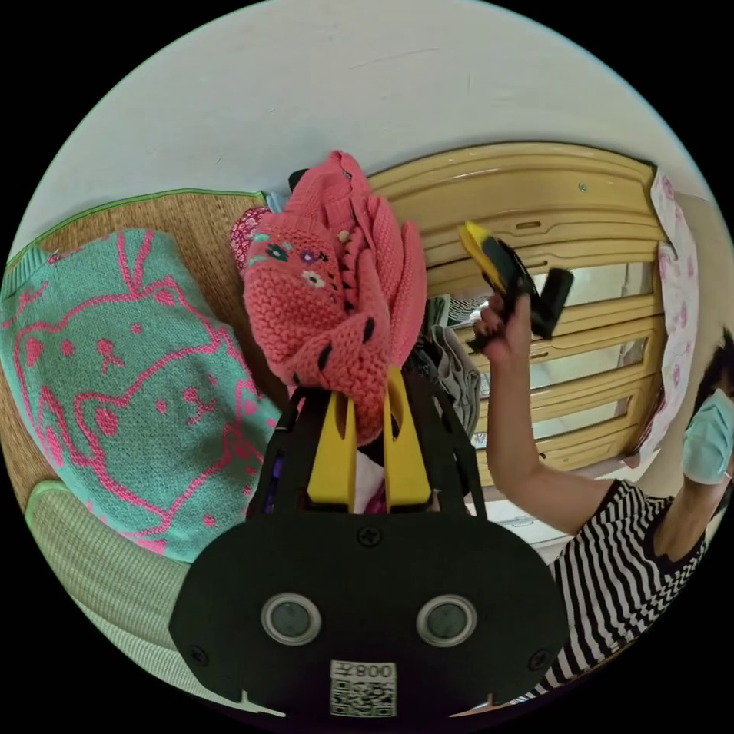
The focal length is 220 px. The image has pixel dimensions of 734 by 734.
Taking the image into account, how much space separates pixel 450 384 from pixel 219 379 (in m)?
0.487

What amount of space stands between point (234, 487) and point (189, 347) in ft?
0.675

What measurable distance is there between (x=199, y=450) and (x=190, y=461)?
21 millimetres

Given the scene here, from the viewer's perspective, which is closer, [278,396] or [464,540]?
[464,540]

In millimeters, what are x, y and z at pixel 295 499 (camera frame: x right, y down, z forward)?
(-23, 42, 59)

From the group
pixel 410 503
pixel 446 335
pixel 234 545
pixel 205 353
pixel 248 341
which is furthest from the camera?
pixel 446 335

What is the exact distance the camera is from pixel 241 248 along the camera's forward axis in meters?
0.371

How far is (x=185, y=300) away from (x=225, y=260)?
18.8 cm

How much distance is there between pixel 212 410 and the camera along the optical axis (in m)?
0.262

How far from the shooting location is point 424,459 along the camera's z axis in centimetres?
7.2

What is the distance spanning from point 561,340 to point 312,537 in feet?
4.207

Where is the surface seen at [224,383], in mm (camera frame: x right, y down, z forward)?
(-221, 23, 293)

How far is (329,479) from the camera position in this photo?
66 millimetres

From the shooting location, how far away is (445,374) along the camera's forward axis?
54.4 cm

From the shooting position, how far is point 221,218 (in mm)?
372

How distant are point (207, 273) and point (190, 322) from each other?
0.176m

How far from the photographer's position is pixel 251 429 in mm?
338

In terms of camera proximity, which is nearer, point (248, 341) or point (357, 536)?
point (357, 536)

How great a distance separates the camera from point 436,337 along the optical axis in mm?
667

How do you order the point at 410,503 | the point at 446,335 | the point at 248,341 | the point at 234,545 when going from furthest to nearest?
1. the point at 446,335
2. the point at 248,341
3. the point at 410,503
4. the point at 234,545

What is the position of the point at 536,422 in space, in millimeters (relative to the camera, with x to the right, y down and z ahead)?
(1203, 383, 1222)

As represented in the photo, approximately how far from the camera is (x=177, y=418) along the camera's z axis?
20.4 cm

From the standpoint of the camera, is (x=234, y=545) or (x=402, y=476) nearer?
(x=234, y=545)
